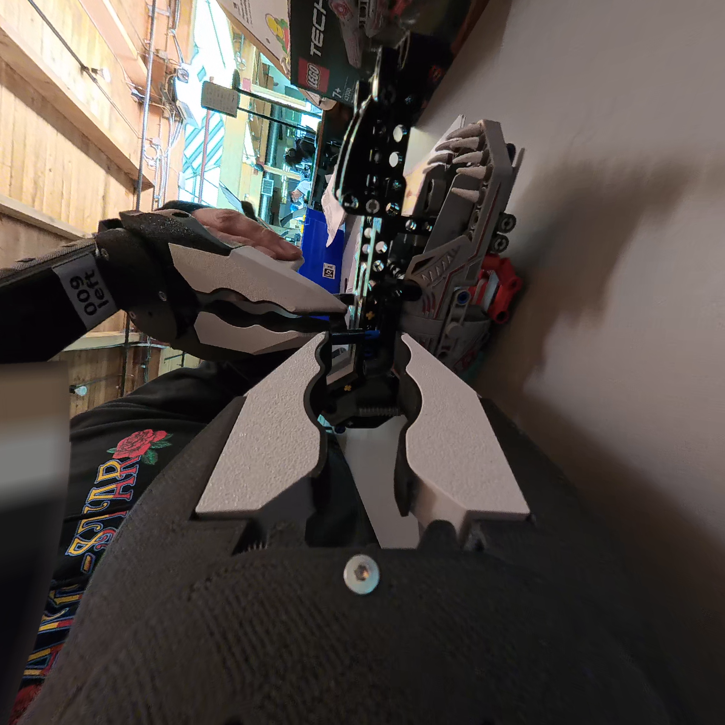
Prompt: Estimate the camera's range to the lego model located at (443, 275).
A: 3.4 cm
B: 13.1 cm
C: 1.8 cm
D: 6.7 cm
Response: B

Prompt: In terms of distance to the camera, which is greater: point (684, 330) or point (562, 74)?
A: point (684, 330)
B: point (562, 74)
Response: B

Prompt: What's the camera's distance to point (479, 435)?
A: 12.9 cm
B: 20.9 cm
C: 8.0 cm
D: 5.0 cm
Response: C

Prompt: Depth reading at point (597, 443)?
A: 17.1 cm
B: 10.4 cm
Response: B

